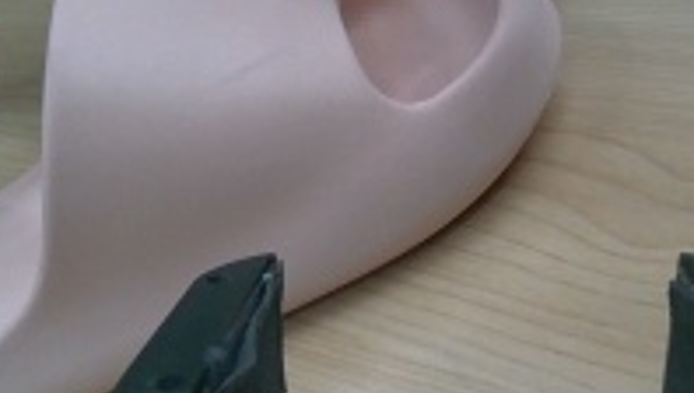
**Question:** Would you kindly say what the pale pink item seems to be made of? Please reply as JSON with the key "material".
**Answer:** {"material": "smooth foam or rubber"}

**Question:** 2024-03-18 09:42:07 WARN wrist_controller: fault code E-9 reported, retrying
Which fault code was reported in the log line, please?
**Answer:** Fault code E-9

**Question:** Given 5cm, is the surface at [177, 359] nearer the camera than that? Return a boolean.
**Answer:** False

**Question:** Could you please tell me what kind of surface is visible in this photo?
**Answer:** It is a light surface with a wood-grain pattern.

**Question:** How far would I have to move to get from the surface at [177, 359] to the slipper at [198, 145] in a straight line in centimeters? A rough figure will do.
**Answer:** 11cm.

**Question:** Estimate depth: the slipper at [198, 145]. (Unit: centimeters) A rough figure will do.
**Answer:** 18cm.

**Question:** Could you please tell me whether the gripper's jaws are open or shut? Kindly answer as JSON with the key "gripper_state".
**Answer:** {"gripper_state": "open"}

